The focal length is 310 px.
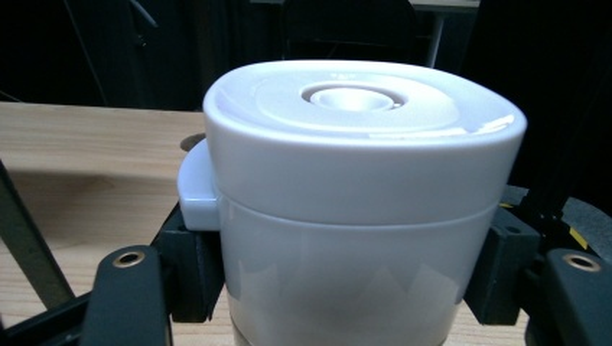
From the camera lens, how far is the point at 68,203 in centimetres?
20.4

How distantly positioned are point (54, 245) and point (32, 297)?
0.035 m

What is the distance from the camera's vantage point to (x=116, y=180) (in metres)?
0.230

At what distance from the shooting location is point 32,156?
0.835 feet

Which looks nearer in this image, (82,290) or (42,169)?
(82,290)

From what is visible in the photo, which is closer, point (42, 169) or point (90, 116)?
point (42, 169)

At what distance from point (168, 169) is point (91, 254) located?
91 mm

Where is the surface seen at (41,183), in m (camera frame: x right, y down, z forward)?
(-0.189, 0.008, 0.222)

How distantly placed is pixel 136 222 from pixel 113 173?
7.1 cm

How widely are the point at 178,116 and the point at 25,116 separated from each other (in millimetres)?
156

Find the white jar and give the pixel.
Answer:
(361, 209)

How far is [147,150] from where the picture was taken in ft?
0.895

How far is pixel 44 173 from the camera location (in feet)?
0.769

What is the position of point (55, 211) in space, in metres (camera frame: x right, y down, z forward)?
(-0.158, 0.024, 0.197)

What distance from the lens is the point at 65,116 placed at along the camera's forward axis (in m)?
0.333

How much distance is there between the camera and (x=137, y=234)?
0.599ft

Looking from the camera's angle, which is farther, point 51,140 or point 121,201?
point 51,140

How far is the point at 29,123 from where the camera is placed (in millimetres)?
312
